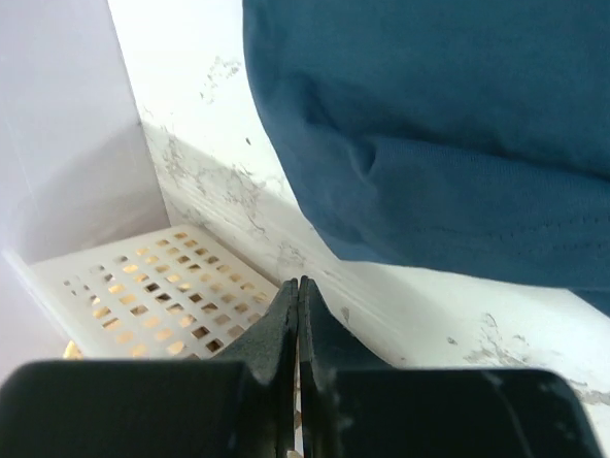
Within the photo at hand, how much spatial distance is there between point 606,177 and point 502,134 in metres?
0.027

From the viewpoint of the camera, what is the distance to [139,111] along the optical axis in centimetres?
25.5

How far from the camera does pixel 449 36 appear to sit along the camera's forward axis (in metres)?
0.107

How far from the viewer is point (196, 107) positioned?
0.685ft

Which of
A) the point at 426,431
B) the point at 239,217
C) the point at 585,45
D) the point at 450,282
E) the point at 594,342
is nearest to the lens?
the point at 426,431

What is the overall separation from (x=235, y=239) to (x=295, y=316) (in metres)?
0.163

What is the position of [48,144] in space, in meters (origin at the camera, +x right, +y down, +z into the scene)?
(-0.143, -0.047, 0.224)

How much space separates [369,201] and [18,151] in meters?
0.199

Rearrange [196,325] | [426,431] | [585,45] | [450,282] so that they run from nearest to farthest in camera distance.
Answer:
[426,431] < [585,45] < [450,282] < [196,325]

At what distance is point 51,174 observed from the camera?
0.763 feet

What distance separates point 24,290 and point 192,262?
112mm

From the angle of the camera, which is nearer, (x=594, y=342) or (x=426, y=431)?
(x=426, y=431)

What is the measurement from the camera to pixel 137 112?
10.10 inches

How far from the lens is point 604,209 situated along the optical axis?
99mm

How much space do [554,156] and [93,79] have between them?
0.756ft

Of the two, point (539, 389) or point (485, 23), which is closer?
point (539, 389)

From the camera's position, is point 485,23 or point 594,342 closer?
point 485,23

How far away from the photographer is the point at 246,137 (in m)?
0.193

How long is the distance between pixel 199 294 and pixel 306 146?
124 millimetres

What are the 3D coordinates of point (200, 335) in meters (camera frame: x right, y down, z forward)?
(-0.051, 0.052, 0.195)

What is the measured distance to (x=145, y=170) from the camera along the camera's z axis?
282 millimetres

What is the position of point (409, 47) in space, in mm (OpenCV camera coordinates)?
(30, -52, 116)

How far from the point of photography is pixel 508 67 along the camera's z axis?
10.2cm
